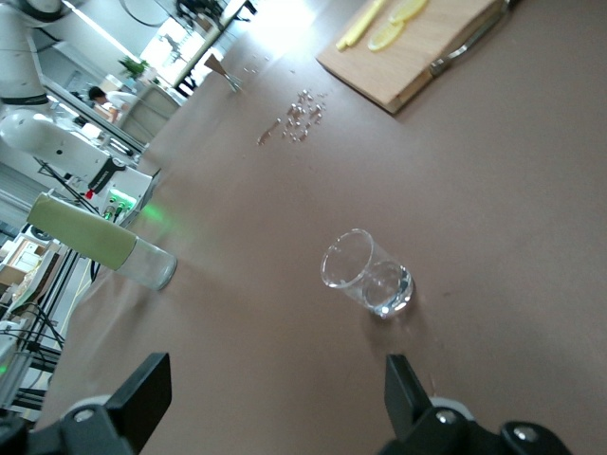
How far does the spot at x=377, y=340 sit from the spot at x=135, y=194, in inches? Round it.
around 42 in
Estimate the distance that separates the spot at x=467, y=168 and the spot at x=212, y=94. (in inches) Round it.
around 46 in
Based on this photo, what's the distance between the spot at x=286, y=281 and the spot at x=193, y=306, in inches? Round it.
around 8 in
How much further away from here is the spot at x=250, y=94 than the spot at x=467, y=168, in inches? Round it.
around 25 in
